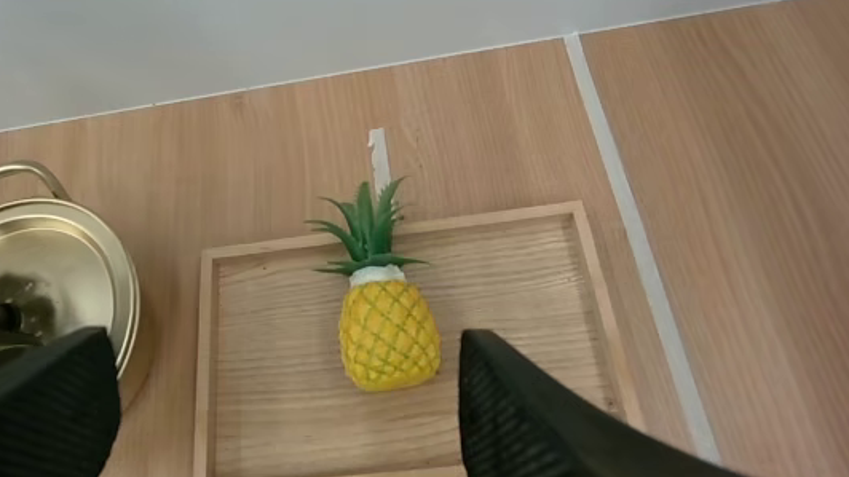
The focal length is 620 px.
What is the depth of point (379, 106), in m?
0.488
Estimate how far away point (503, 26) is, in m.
0.472
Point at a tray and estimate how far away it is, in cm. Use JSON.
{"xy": [286, 428], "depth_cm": 38.4}
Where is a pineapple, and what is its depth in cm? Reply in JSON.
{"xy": [390, 340], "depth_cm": 34.2}
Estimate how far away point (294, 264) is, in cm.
43.1
